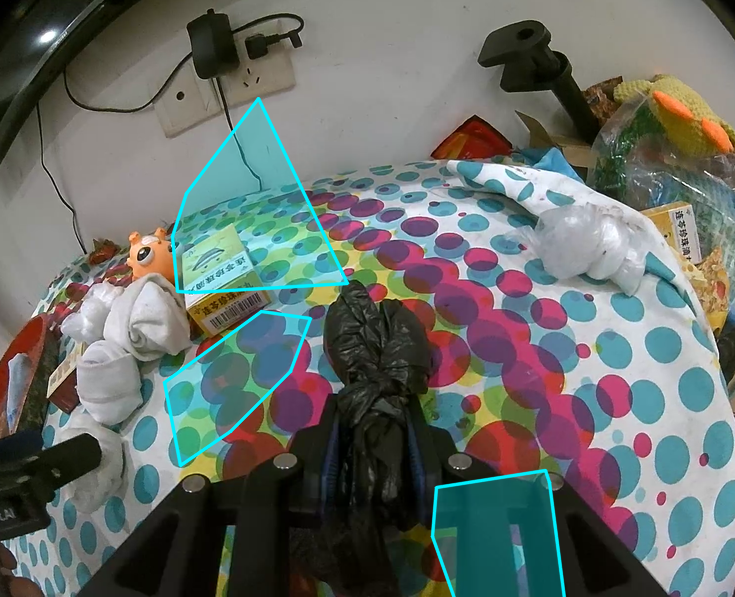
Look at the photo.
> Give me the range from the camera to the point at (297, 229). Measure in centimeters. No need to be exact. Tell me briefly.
Roughly 26 centimeters.
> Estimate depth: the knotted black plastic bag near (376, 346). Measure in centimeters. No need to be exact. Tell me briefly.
Its depth is about 12 centimeters.
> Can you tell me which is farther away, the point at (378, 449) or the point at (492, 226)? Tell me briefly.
The farther one is the point at (492, 226).
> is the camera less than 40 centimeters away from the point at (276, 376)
yep
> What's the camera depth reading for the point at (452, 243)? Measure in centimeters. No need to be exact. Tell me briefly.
20 centimeters from the camera.
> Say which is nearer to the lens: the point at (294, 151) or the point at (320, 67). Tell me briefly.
Pretty sure it's the point at (320, 67).
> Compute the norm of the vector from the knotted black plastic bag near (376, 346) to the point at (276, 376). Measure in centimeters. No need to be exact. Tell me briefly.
Approximately 6 centimeters.
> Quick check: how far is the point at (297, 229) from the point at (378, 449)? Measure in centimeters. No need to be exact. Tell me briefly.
Roughly 21 centimeters.
